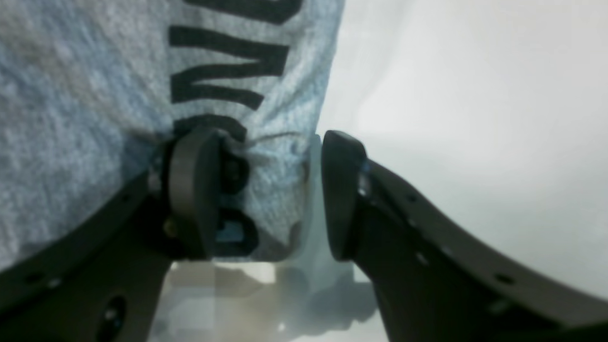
### Which of these is closer to the viewer: the spot at pixel (559,163) or the spot at pixel (279,107)?
A) the spot at pixel (279,107) B) the spot at pixel (559,163)
A)

### Find the distance between the spot at pixel (588,45) and the spot at pixel (559,163).
A) 2.0 centimetres B) 4.2 centimetres
B)

### What's the depth to the spot at pixel (313,333)?
A) 7.9 centimetres B) 13.5 centimetres
B)

### Estimate how far from the lens the spot at pixel (440,107) is.
A) 11.1 centimetres B) 21.3 centimetres
A)

### What's the distance from my viewpoint to the spot at pixel (588,45)?
A) 11.1 centimetres B) 7.8 centimetres
A)

### Calculate the distance from the spot at pixel (440,107) to the spot at pixel (497,182).
A) 2.7 centimetres B) 1.8 centimetres C) 5.6 centimetres D) 3.9 centimetres
D)

